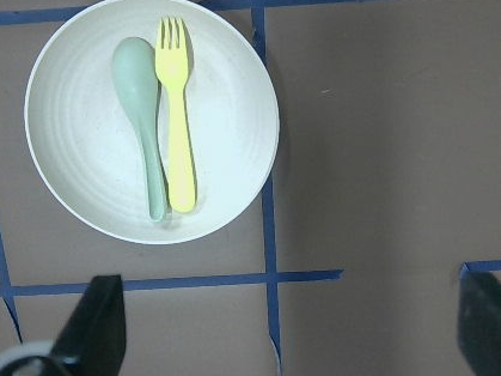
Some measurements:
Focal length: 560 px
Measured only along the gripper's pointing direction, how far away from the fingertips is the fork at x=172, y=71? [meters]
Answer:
Approx. 0.286 m.
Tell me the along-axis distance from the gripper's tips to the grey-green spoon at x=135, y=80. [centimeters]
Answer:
Approx. 28.4 cm.
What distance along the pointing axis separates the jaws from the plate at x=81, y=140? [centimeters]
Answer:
Approx. 29.9 cm.
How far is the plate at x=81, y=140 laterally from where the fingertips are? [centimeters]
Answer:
Left 15.6 cm.
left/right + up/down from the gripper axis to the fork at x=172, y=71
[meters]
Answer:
Left 0.078 m; up 0.044 m.
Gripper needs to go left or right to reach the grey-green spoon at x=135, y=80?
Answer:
Left.
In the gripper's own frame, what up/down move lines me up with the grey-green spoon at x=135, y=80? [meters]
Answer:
Up 0.037 m.
